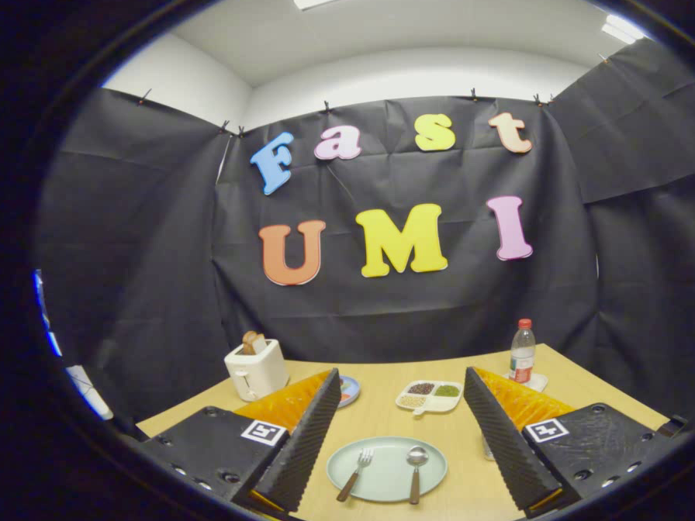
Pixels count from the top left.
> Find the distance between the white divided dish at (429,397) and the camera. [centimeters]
51 cm.
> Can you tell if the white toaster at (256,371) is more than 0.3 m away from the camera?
Yes.
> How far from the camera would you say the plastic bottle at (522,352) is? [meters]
0.41 m.
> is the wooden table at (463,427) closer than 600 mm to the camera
Yes.
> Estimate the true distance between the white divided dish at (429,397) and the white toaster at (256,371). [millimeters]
440 mm.
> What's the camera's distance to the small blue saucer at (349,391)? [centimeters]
60 cm.
